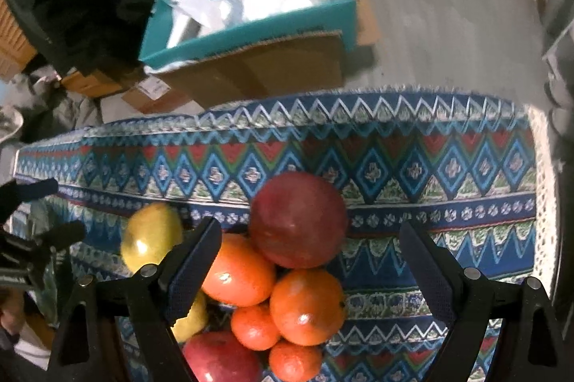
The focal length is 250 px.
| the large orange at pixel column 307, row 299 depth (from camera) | 14.6cm |
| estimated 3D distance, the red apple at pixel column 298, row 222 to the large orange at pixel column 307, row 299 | 5.7cm |
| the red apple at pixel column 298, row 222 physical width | 6.6cm |
